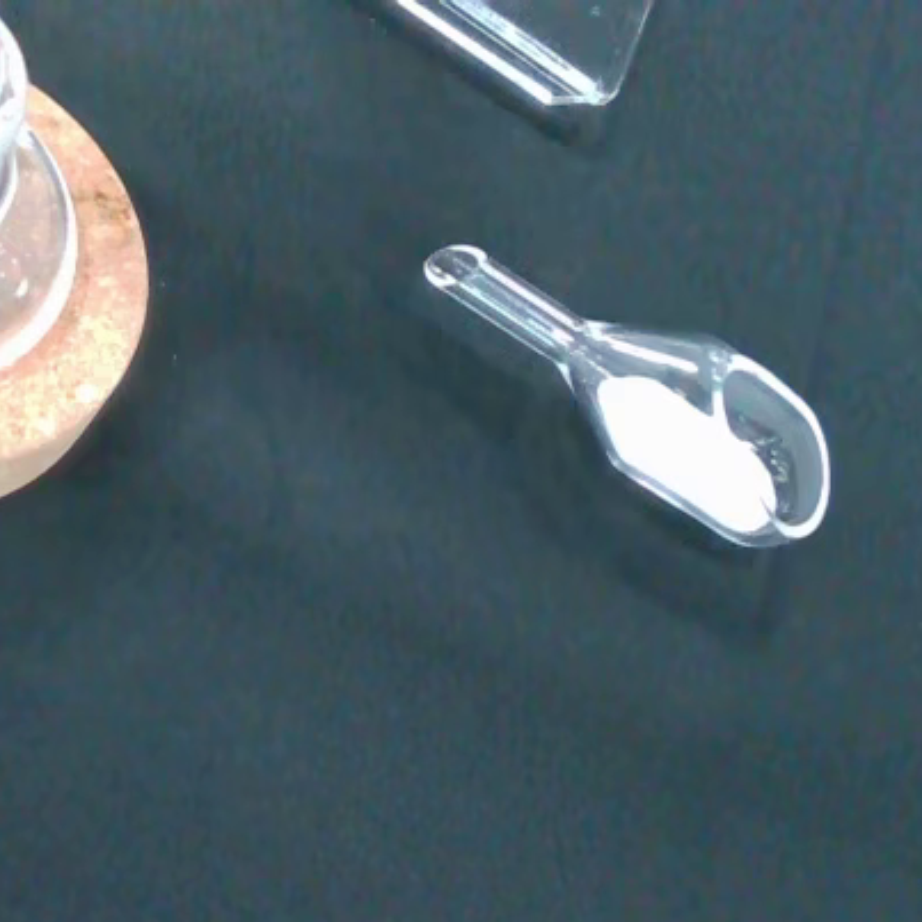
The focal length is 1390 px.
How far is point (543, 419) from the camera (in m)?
0.32
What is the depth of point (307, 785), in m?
0.27
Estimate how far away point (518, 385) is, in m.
0.32
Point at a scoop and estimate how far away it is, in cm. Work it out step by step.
Pixel: (678, 435)
Opposite edges: (426, 260), (828, 505)
Size in the image = sqrt((828 - 426)**2 + (505 - 260)**2) = 471 px
Physical size ~ 10.8 cm
Distance from the camera = focal length * physical size / size in the image = 1390 * 10.8 / 471 = 31.9 cm
